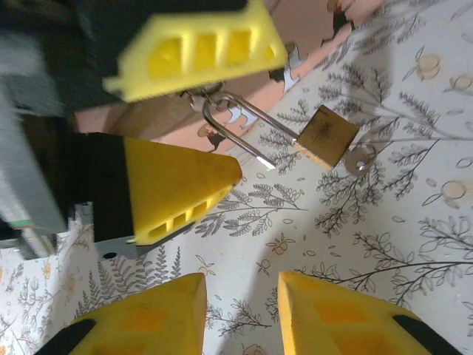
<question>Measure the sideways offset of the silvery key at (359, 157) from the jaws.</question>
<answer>Right by 6.8 cm</answer>
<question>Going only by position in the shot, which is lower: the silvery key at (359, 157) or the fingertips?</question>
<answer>The fingertips</answer>
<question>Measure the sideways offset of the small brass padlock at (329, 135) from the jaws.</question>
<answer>Right by 4.5 cm</answer>
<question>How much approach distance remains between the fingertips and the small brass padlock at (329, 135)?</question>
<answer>7.1 cm</answer>
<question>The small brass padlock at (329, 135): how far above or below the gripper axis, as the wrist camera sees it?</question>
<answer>Up by 2.9 cm</answer>
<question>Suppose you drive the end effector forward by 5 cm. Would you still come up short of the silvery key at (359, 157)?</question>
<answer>Yes</answer>
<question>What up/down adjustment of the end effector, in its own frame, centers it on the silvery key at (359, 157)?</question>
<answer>Up by 1.2 cm</answer>
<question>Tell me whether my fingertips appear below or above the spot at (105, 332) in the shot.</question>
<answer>Above</answer>
